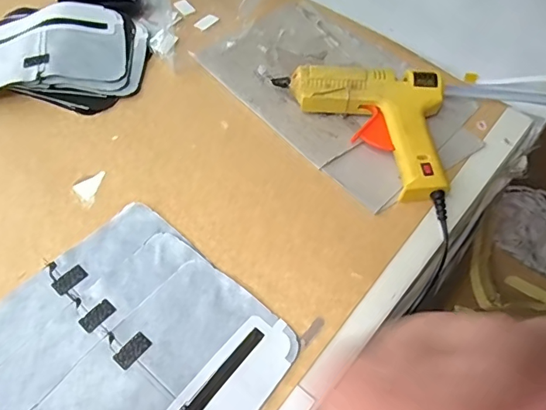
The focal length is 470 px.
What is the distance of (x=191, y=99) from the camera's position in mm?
550

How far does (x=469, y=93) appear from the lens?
1.807 ft

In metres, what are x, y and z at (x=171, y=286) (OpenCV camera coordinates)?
(-0.089, 0.071, 0.409)

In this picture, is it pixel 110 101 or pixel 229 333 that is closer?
pixel 229 333

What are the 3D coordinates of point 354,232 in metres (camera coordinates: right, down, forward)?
(0.079, 0.026, 0.455)

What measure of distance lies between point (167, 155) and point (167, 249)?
11.8cm

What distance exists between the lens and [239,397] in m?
0.359

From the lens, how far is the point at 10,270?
417 mm

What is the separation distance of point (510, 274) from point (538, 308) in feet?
0.161

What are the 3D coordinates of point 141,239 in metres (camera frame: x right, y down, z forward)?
(-0.124, 0.033, 0.438)

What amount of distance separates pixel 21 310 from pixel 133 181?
0.523 feet

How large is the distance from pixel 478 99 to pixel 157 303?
42.1cm

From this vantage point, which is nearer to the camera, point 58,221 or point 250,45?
point 58,221

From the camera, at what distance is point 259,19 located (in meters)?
0.608

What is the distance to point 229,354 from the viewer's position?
0.379 metres

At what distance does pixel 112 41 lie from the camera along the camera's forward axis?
569mm

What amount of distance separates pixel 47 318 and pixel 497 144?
481 mm

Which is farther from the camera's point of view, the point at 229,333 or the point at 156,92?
the point at 156,92

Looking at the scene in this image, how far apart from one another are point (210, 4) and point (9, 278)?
0.444 m

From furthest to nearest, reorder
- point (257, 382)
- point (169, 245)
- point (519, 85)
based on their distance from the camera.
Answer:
point (519, 85) > point (169, 245) > point (257, 382)

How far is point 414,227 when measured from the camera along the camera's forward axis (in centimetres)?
46.1

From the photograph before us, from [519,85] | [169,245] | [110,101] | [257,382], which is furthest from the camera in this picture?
[519,85]

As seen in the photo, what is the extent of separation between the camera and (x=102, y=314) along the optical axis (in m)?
0.393
